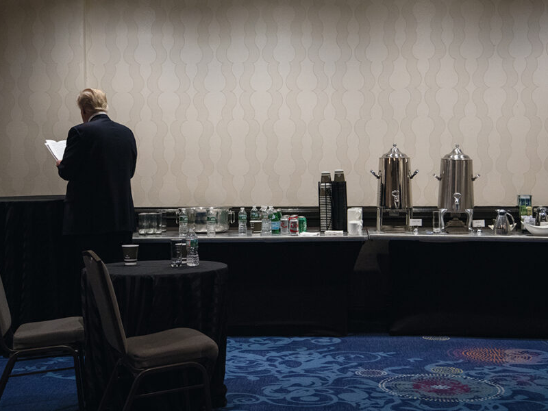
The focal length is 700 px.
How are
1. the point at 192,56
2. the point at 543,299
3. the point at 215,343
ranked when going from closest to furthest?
the point at 215,343, the point at 543,299, the point at 192,56

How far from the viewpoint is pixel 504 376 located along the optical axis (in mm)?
3857

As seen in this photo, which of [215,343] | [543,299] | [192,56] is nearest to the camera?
[215,343]

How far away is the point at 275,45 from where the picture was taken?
561 centimetres

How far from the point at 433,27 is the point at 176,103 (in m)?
2.13

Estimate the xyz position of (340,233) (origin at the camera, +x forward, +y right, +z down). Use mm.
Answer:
(4907, 467, 199)

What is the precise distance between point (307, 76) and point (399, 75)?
0.72m

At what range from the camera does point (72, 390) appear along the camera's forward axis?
3.68m

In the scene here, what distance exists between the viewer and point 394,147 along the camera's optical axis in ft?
16.9

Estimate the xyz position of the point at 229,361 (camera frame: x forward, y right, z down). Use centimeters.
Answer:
(428, -27, 95)

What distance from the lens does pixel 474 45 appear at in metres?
5.46

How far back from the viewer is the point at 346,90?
5.57 meters

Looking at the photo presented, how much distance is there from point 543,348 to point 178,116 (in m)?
3.21

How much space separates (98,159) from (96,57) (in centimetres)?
183

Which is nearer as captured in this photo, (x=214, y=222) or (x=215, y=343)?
(x=215, y=343)

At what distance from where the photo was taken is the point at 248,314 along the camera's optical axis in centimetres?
499

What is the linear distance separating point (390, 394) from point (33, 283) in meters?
2.27

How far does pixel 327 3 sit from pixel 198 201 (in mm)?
1890

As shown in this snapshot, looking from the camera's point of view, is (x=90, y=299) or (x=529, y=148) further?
(x=529, y=148)

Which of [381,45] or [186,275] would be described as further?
[381,45]

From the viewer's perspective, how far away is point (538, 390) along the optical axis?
3593 millimetres

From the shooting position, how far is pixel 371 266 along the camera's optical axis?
5510mm

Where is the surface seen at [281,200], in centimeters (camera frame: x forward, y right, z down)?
(561, 6, -4)
